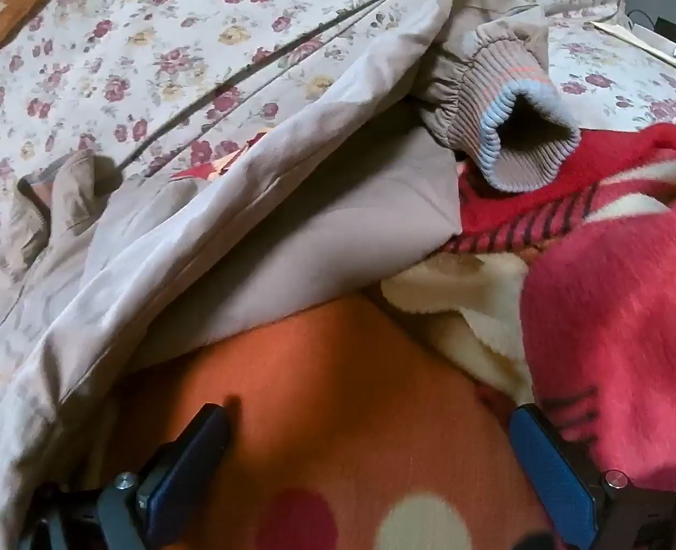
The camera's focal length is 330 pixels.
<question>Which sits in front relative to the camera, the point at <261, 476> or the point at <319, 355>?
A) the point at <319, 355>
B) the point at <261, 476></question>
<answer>B</answer>
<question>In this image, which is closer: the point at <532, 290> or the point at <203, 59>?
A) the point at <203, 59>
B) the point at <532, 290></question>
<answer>B</answer>
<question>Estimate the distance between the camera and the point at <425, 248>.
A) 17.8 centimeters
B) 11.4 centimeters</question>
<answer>B</answer>
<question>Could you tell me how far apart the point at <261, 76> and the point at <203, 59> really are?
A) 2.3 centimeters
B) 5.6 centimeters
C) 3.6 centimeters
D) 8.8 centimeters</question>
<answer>B</answer>
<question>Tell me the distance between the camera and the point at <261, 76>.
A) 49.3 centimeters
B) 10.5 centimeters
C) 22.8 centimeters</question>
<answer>C</answer>
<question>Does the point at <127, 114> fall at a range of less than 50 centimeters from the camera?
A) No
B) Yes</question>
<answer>B</answer>
